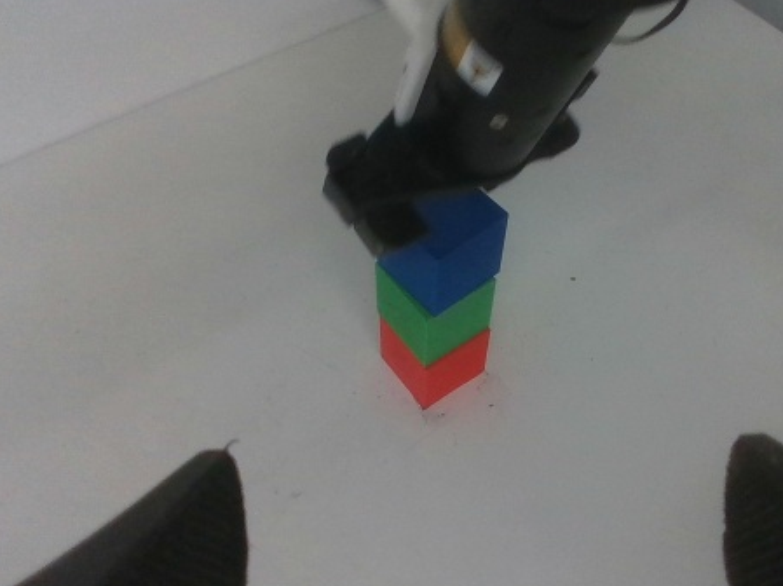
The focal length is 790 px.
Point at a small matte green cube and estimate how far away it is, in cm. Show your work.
Location: (433, 333)
Opposite edges: (380, 313), (488, 326)
Size in pixels = sqrt((488 - 380)^2 + (326 - 313)^2) = 109 px
Actual size: about 6.6 cm
Distance = focal length * actual size / size in pixels = 790 * 6.6 / 109 = 47.8 cm
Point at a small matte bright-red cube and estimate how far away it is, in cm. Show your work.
Location: (433, 379)
Opposite edges: (385, 361), (482, 371)
Size in pixels = sqrt((482 - 385)^2 + (371 - 361)^2) = 98 px
Actual size: about 6.4 cm
Distance = focal length * actual size / size in pixels = 790 * 6.4 / 98 = 51.6 cm
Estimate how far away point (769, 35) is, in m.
0.772
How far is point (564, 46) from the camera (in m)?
0.274
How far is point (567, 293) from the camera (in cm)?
57.6
